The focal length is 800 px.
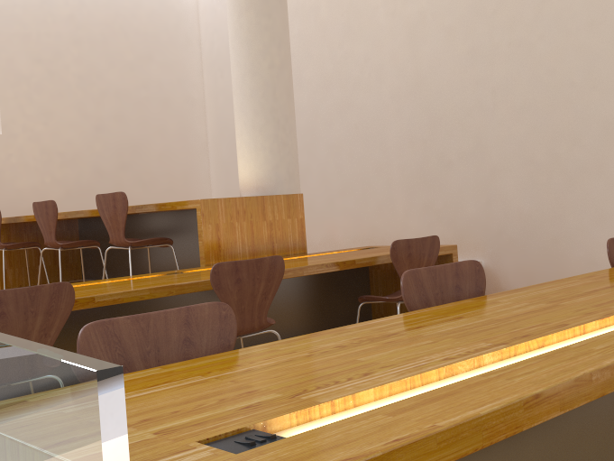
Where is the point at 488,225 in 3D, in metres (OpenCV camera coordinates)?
(1.40, -0.04, 6.13)

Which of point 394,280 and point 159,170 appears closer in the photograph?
point 394,280

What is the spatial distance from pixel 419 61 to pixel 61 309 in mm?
4370

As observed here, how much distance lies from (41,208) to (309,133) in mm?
2841

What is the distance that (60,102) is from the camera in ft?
25.8

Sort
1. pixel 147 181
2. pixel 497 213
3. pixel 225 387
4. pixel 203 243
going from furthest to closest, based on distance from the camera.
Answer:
pixel 147 181
pixel 497 213
pixel 203 243
pixel 225 387

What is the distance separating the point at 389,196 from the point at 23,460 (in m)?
6.09

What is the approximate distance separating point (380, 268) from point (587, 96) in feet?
6.17

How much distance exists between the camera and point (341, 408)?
4.08ft

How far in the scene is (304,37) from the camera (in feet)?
24.9

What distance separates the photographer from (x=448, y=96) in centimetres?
633

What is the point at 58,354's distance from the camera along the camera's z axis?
836 millimetres

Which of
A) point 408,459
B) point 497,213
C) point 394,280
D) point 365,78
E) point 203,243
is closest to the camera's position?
point 408,459

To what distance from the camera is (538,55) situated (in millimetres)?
5666

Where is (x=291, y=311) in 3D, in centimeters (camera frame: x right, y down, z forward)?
(-9, 49, 489)

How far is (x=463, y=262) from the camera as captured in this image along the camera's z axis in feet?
8.18

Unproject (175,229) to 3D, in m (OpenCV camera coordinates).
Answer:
(-1.00, -0.01, 6.15)

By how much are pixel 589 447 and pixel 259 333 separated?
2.37m

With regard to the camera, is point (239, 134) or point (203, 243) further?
point (239, 134)

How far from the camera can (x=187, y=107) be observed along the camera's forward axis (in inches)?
346

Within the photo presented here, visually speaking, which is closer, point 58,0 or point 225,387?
point 225,387

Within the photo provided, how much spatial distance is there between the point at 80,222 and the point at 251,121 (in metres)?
2.61

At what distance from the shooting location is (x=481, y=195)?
6156 mm
